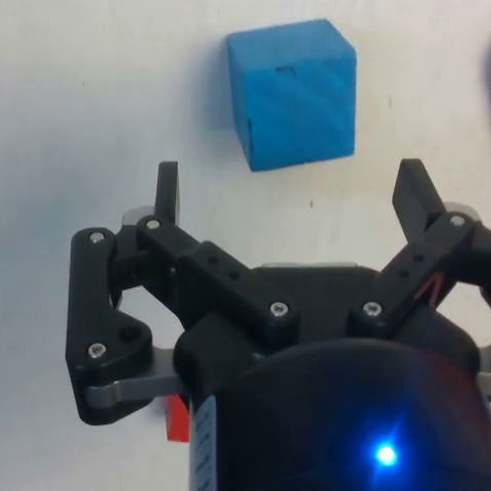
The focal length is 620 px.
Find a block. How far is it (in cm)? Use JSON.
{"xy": [292, 93], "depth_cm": 27.0}
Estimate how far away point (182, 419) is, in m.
0.428
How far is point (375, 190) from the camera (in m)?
0.362
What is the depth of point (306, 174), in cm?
35.2
